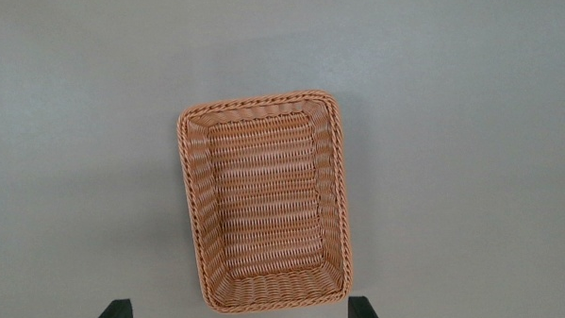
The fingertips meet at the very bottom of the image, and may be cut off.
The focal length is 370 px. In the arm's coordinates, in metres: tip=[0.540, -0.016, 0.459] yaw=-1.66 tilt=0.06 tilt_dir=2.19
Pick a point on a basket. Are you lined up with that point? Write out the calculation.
Basket: at (261, 158)
Spot straight below the gripper: (269, 165)
Offset right in the image ≈ -0.012 m
Offset up in the image ≈ 0.012 m
Image right, in the arm's axes = (cos(yaw), sin(yaw)) = (cos(-1.66), sin(-1.66)) = (-0.089, -0.996)
Image up, in the arm's axes = (-sin(yaw), cos(yaw)) = (0.996, -0.089)
Move = offset right * image right + offset up * image up = -0.012 * (-0.089, -0.996) + 0.012 * (0.996, -0.089) = (0.013, 0.011) m
Target = tip + move = (0.540, -0.016) + (0.013, 0.011) = (0.553, -0.005) m
Distance to move = sqrt(0.013^2 + 0.011^2) = 0.017 m
Lined up (within 0.02 m)? 0.017 < 0.02, so yes
